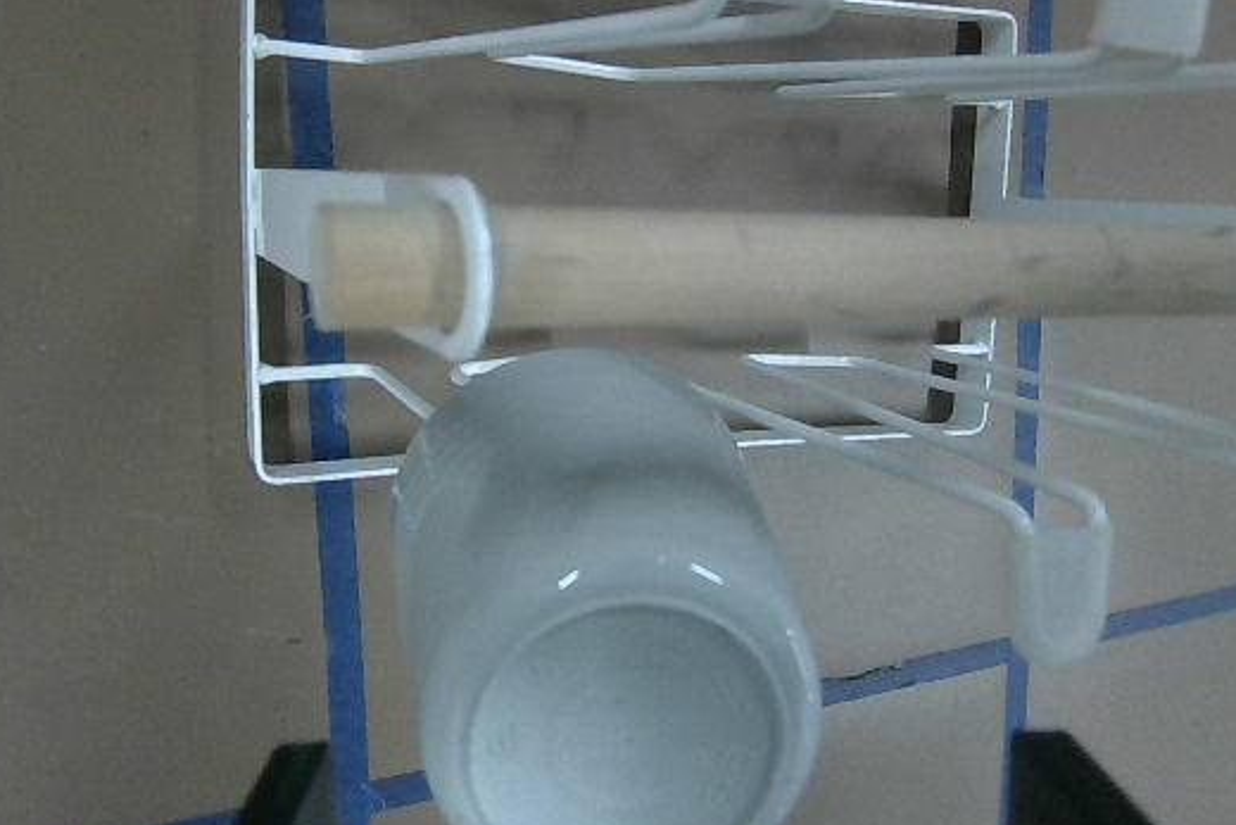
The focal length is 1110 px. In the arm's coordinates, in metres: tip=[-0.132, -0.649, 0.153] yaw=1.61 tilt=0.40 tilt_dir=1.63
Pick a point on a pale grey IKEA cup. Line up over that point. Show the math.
Pale grey IKEA cup: at (607, 633)
Spot straight below the gripper: (663, 759)
Gap right in the picture ~ -0.010 m
Gap up in the picture ~ 0.022 m
Picture right, in the arm's axes = (cos(yaw), sin(yaw)) = (cos(1.61), sin(1.61)) = (-0.039, 0.999)
Picture up, in the arm's axes = (-sin(yaw), cos(yaw)) = (-0.999, -0.039)
Move = gap right * picture right + gap up * picture up = -0.010 * (-0.039, 0.999) + 0.022 * (-0.999, -0.039) = (-0.022, -0.011) m
Goal = tip + move = (-0.132, -0.649) + (-0.022, -0.011) = (-0.154, -0.660) m
Distance to move = sqrt((-0.022)**2 + (-0.011)**2) = 0.025 m
Lined up already (within 0.02 m)? 0.025 >= 0.02, so no
